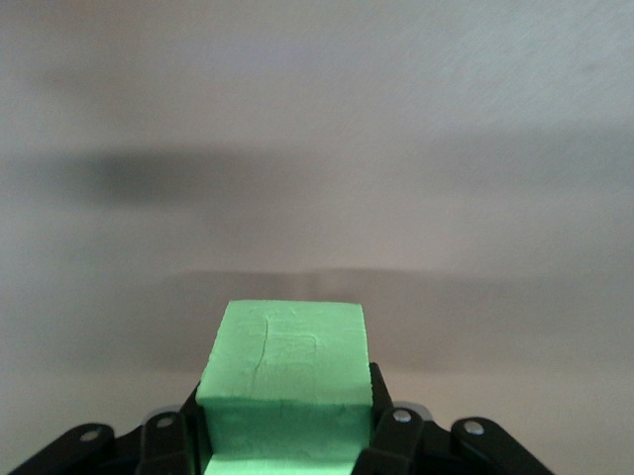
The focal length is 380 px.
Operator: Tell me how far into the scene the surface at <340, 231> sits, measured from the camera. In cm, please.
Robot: I'd say 22.9 centimetres.
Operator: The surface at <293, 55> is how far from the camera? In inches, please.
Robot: The camera is 7.9 inches from the surface at <293, 55>.
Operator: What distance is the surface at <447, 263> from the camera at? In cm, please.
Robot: Approximately 23.0 centimetres.
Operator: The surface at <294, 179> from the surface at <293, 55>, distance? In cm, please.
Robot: 6.5 centimetres
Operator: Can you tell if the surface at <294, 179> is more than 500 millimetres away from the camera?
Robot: no
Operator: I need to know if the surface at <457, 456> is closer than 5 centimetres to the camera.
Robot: no
